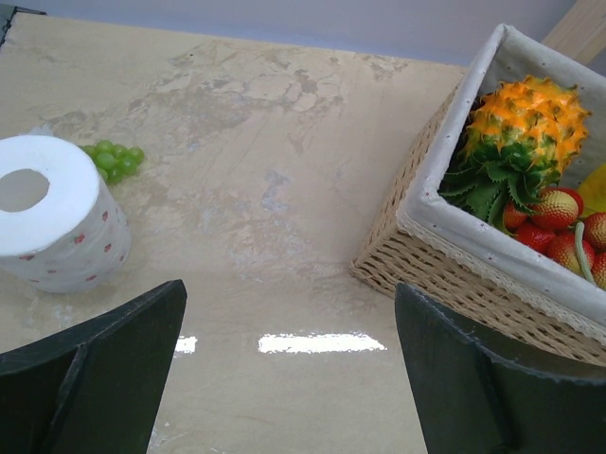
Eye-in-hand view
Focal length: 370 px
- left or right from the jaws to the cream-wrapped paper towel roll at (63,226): left
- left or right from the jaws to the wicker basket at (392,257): right
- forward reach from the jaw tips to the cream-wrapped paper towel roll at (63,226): 10.8 centimeters
